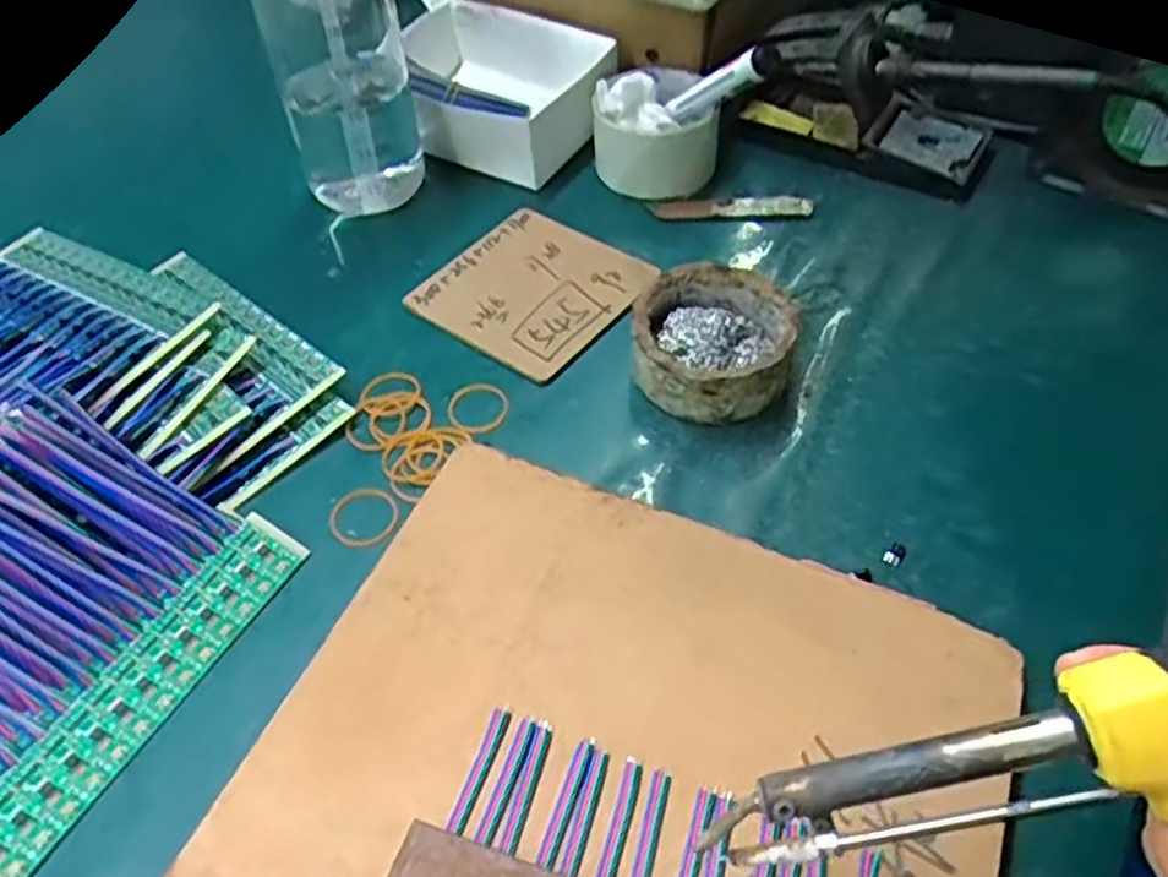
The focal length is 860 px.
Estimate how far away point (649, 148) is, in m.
0.56
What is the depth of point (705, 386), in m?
0.43
